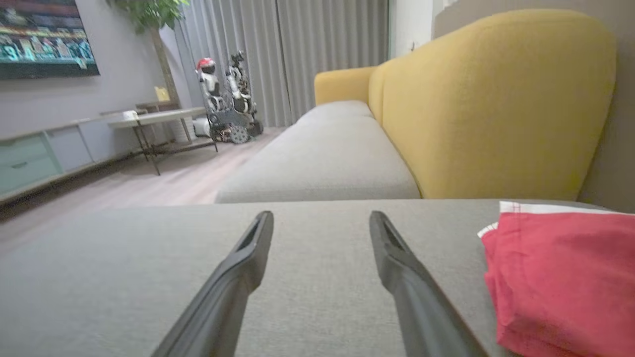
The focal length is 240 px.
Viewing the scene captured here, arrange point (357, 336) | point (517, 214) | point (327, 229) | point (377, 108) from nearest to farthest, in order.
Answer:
point (357, 336), point (517, 214), point (327, 229), point (377, 108)

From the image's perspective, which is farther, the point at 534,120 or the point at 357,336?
the point at 534,120

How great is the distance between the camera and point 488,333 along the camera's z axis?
19.5 cm

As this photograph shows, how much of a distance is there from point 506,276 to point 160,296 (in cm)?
33.3

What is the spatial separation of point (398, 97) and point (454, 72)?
0.535 m

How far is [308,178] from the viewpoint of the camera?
25.73 inches

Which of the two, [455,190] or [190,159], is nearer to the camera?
[455,190]

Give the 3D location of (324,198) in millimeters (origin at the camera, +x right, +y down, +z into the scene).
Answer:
(16, 0, 618)

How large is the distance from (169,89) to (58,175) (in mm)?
1715

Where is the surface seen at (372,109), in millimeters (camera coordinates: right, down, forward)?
(428, -696, 1922)

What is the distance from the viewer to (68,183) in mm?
2062

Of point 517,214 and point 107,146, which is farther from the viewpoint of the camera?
point 107,146

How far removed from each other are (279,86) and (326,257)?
12.078ft

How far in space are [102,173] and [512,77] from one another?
2.986m

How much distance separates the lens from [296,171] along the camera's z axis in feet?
2.249

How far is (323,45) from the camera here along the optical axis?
10.608ft

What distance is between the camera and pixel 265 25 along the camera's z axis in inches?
126.68

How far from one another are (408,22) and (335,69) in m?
1.448

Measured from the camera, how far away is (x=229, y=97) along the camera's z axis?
2.951 m

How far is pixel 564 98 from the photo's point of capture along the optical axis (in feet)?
1.387

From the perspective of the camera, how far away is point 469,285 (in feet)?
0.786

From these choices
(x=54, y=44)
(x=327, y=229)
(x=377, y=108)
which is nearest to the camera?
(x=327, y=229)

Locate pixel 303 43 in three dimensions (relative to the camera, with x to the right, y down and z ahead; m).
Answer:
(-0.195, -2.071, 3.253)
